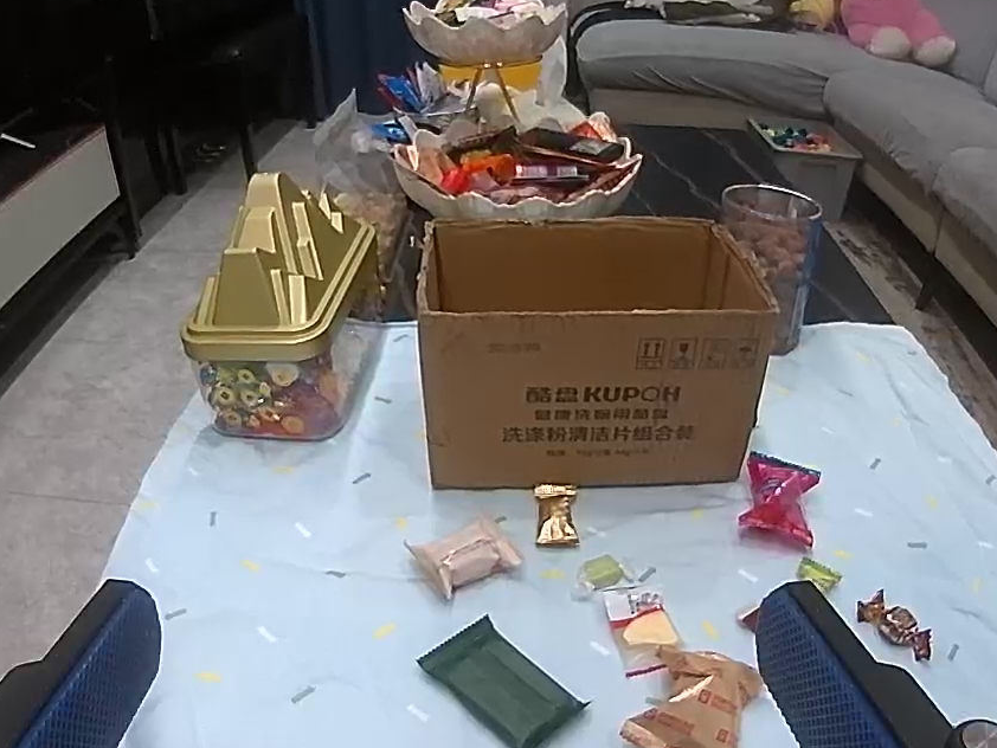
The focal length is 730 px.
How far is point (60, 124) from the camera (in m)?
1.708
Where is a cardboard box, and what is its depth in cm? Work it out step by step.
Pixel: (581, 352)
Edges: (420, 357), (768, 347)
Size in the image = sqrt((768 - 420)^2 + (357 - 347)^2) = 348 px
Real size ≈ 22.9 cm
Depth = focal length * real size / size in the image = 730 * 22.9 / 348 = 48.0 cm
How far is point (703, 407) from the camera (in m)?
0.481
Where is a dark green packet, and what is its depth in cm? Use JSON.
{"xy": [496, 683], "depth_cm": 39.6}
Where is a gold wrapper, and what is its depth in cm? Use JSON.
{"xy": [693, 732], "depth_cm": 34.0}
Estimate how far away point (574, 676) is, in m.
0.405
